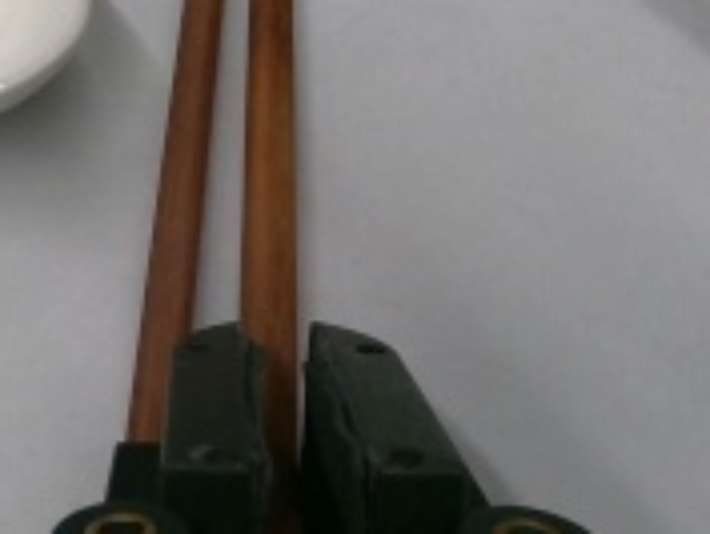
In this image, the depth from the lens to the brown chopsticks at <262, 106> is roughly 13.6 cm.
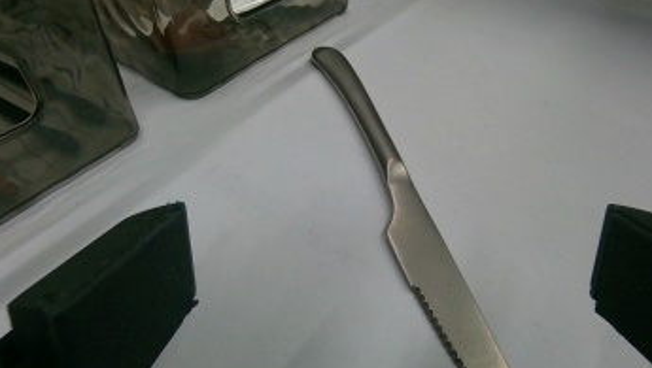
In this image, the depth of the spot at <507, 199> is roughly 17.9 cm.
